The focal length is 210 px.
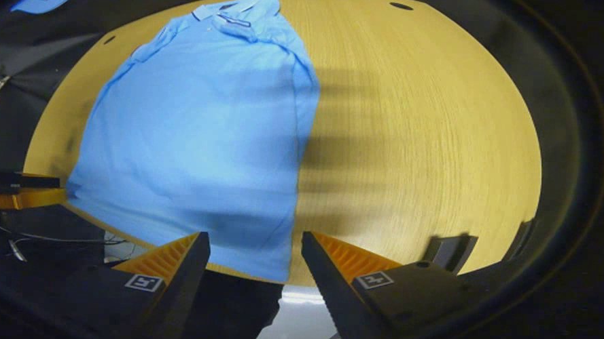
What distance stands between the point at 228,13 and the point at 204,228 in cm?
47.5

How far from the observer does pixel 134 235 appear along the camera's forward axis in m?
0.213

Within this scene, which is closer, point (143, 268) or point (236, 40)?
point (143, 268)

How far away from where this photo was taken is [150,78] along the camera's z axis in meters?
0.260

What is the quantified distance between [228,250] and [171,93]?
0.912 ft

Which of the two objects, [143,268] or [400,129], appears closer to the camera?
[143,268]

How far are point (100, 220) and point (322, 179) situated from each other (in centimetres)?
38.3

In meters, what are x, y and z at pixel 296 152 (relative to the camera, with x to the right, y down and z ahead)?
(-0.006, -0.023, 0.238)

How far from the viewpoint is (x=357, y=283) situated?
77 millimetres

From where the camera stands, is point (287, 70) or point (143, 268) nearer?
point (143, 268)

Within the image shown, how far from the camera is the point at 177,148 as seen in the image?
0.773 ft

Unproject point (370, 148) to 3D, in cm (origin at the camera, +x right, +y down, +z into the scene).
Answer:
(8.6, -2.8, 24.0)

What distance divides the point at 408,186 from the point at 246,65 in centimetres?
29.5

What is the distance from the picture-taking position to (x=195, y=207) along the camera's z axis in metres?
0.224

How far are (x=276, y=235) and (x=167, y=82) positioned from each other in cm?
31.8

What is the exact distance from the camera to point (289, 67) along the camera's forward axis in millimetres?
257

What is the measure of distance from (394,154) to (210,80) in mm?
282

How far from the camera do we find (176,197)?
8.85 inches

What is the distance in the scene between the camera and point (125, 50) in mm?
299

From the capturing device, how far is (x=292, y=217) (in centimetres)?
22.7

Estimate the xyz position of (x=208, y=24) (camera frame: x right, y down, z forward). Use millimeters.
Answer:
(-167, -349, 288)
